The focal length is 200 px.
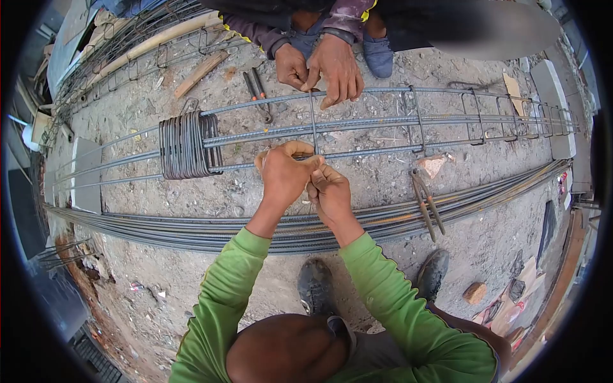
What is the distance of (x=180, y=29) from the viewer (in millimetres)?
578

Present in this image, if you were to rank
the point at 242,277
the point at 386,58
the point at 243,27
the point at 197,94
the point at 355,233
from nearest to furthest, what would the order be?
the point at 242,277
the point at 355,233
the point at 243,27
the point at 386,58
the point at 197,94

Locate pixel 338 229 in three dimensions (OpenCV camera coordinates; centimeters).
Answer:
(5.8, 12.8, 34.9)

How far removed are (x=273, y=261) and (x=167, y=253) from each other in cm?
43.9

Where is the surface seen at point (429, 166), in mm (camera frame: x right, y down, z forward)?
(365, 17, 502)

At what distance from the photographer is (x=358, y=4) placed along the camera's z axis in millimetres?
272

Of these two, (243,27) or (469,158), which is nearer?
(243,27)

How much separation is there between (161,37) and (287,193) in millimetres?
927

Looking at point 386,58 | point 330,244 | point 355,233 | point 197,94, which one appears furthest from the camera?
point 197,94

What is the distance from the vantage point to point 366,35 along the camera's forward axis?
1.650 feet

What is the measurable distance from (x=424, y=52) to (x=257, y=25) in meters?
0.618

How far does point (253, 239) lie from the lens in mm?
276

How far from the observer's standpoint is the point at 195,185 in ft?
1.877

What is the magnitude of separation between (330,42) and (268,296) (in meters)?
0.680

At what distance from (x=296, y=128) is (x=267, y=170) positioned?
113 mm

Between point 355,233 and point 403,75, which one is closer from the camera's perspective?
point 355,233

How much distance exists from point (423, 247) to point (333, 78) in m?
0.562

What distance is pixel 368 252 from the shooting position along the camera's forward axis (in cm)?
32.7

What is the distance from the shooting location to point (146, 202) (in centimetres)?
57.8

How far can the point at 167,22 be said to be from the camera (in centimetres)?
66.2

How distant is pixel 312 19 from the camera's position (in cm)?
47.1

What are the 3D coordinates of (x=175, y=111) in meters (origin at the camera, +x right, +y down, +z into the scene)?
(-0.509, -0.190, 0.617)

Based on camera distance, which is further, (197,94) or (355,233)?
(197,94)
